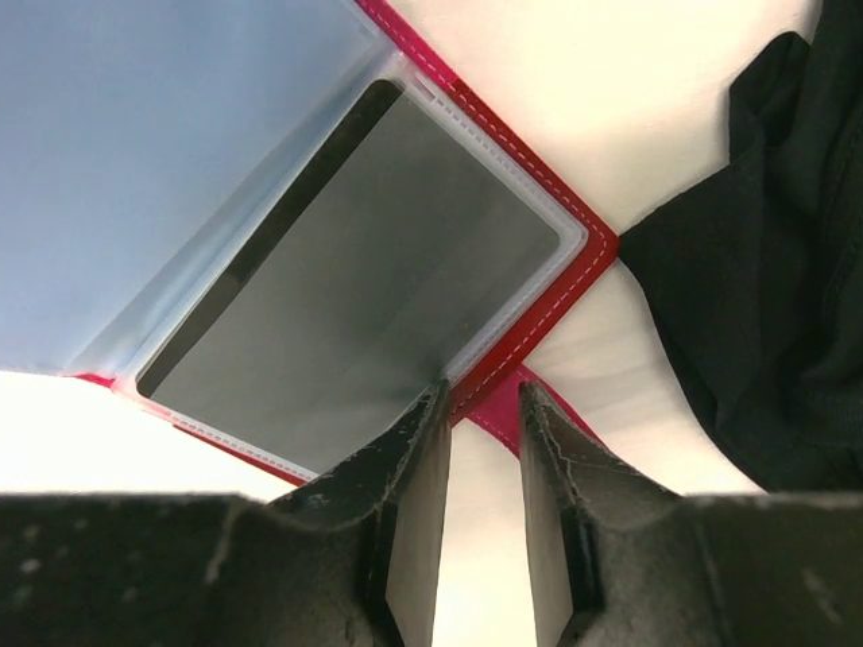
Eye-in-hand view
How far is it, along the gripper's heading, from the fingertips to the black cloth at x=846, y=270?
0.7in
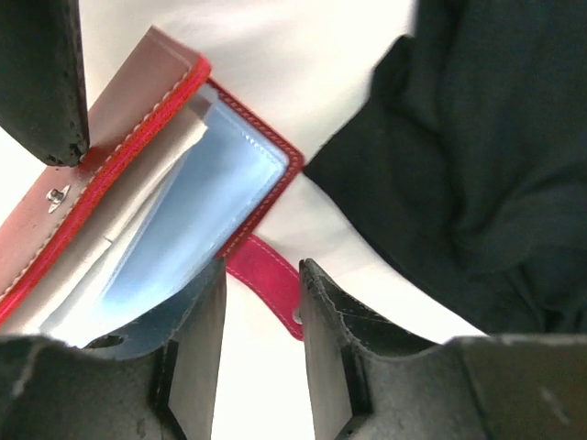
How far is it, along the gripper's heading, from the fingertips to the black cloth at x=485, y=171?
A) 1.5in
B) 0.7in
A) 1.5in
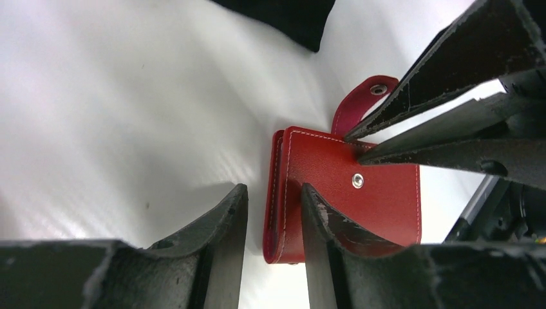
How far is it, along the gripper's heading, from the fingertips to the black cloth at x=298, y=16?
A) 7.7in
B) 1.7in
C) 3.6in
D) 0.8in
C) 3.6in
